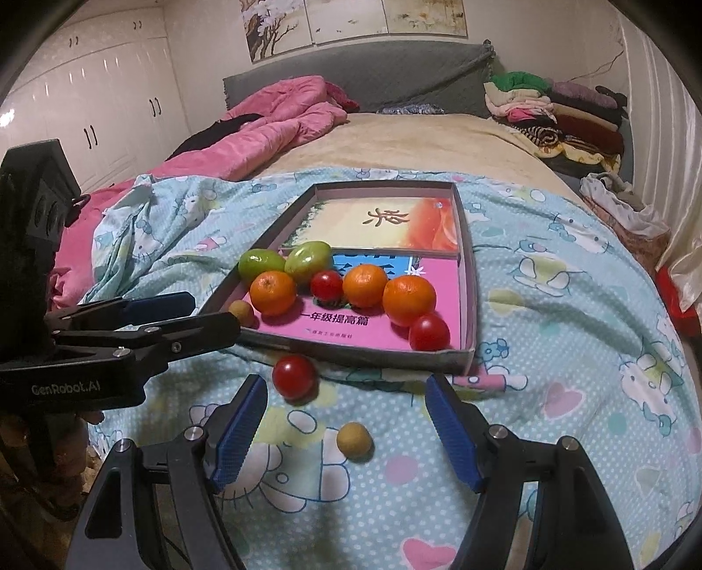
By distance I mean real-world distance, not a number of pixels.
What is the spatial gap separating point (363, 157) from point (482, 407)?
0.617 metres

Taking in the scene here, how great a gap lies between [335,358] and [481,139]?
0.895 meters

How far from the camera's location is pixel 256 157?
636 mm

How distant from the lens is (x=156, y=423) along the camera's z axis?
0.169 meters

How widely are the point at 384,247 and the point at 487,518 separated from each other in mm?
259

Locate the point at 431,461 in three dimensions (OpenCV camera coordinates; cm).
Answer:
(5.0, 9.2, 13.6)

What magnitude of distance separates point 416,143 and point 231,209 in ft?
1.839

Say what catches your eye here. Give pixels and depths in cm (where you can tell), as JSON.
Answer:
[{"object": "pink quilt", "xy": [272, 127], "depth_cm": 73.9}, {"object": "small tan fruit", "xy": [241, 312]}, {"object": "shallow cardboard box", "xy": [471, 307], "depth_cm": 18.0}, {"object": "light blue Hello Kitty blanket", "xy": [570, 351], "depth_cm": 16.7}]

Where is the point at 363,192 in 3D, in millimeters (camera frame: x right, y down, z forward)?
(23, -174, 383)

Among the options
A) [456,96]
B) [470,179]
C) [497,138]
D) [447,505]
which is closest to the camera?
[447,505]

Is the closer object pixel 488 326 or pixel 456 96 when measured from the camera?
pixel 488 326

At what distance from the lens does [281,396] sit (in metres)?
0.186

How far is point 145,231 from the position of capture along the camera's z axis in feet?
1.158

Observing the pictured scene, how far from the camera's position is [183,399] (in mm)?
187

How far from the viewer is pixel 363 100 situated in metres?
1.506

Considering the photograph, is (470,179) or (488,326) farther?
(470,179)

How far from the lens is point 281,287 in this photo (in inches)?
8.71

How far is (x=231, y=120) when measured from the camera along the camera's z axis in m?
1.176
